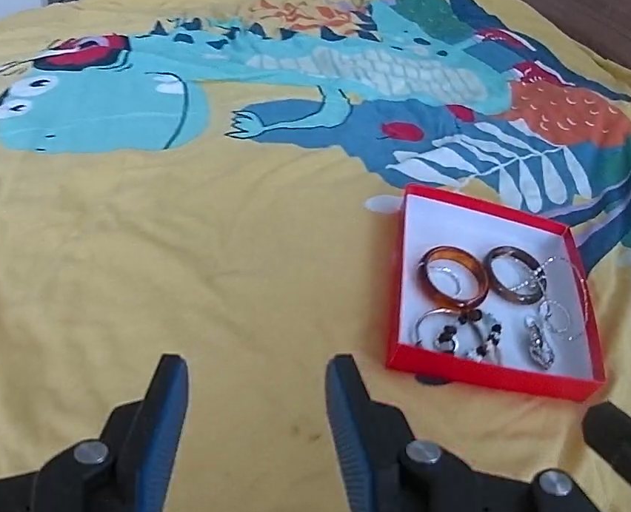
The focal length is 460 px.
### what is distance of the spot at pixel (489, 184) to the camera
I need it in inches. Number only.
21.6

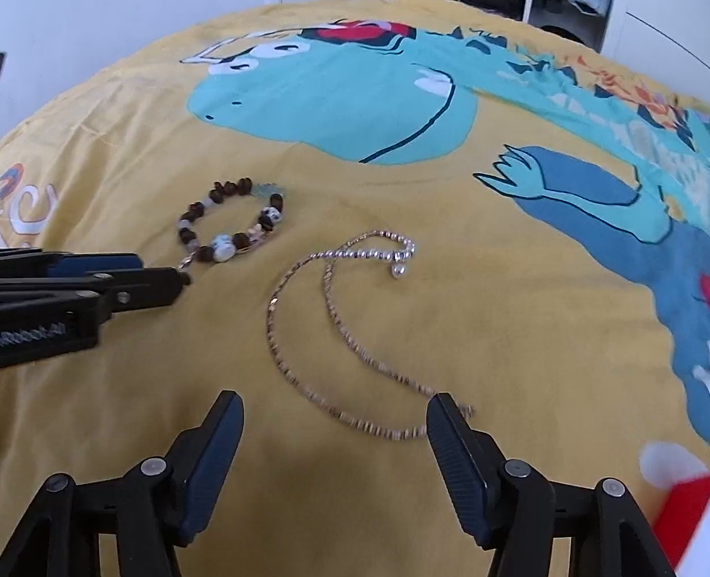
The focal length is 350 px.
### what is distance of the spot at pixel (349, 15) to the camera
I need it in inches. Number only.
22.7

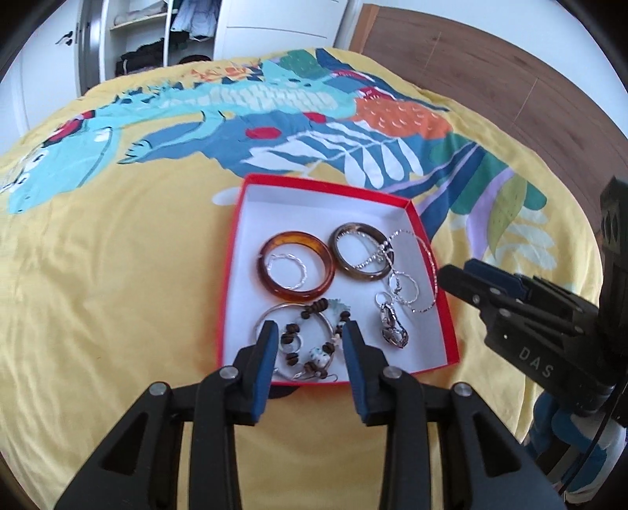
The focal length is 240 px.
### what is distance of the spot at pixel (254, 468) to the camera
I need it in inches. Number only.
4.9

